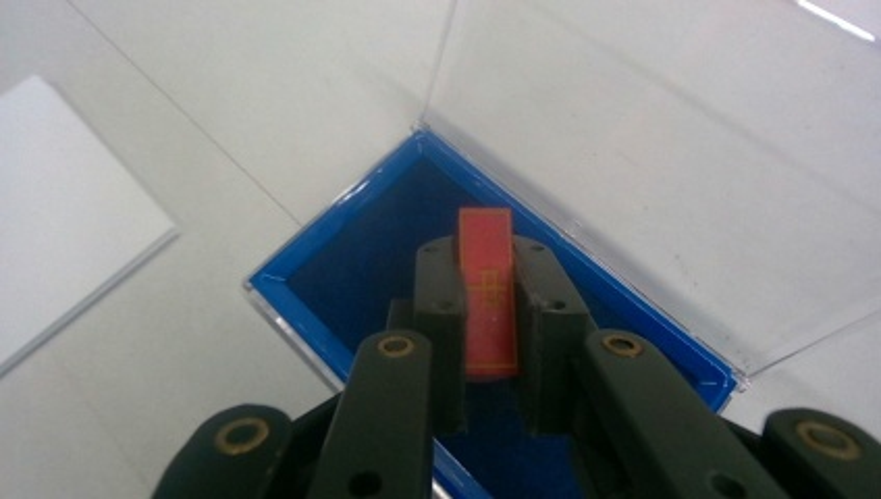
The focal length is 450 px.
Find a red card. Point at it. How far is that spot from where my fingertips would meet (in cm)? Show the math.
Where the fingertips would meet: pixel (475, 275), depth ≈ 11.2 cm
Red card: pixel (489, 290), depth ≈ 9.0 cm
Ahead = object depth - fingertip depth = 9.0 - 11.2 = -2.2 cm
Right of the fingertips ≈ 0.1 cm
Down from the fingertips ≈ 0.2 cm
Total distance = √(ahead² + right² + down²) = √((-2.2)² + 0.1² + 0.2²) = 2.2 cm
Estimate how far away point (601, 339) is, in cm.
7.2
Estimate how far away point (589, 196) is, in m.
0.17
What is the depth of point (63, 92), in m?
0.20
